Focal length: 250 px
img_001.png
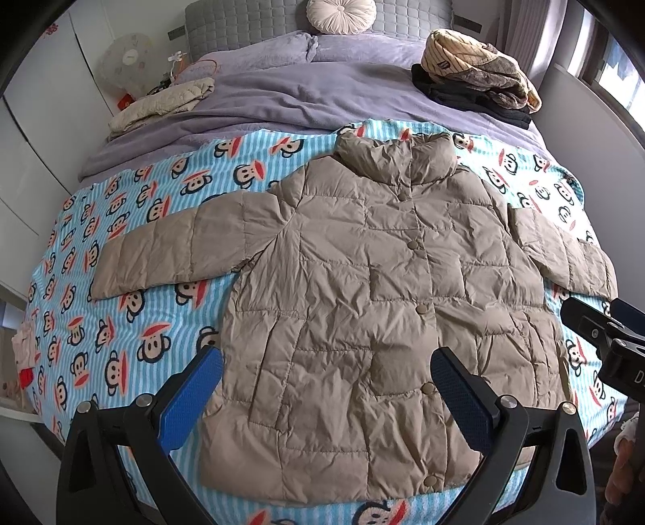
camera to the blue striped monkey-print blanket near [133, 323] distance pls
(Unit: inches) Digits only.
13.8

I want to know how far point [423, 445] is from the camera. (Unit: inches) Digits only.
8.7

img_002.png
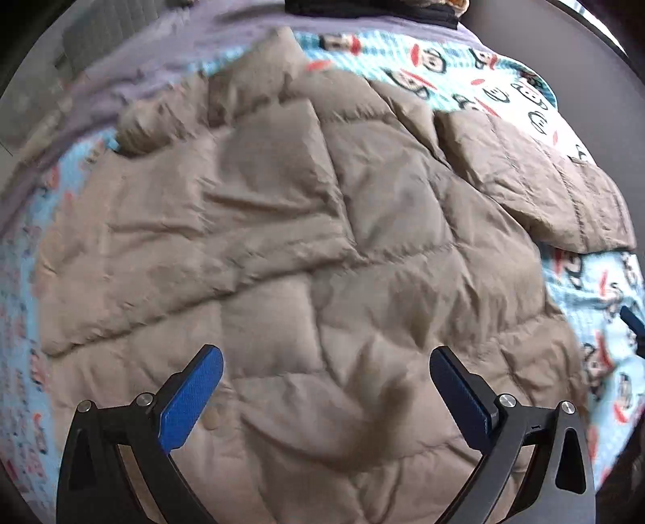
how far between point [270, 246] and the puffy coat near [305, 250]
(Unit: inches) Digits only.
1.0

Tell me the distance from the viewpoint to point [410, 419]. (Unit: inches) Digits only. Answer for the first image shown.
9.6

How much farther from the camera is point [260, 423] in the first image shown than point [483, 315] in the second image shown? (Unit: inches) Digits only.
3.7

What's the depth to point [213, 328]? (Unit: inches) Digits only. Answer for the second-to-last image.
13.7

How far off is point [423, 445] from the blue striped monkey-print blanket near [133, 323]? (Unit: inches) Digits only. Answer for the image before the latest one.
19.4

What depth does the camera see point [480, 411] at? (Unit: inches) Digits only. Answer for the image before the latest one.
2.5

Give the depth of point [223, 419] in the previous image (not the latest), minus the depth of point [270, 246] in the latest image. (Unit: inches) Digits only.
3.6

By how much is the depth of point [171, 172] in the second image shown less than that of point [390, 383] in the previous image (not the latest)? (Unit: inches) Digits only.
3.4

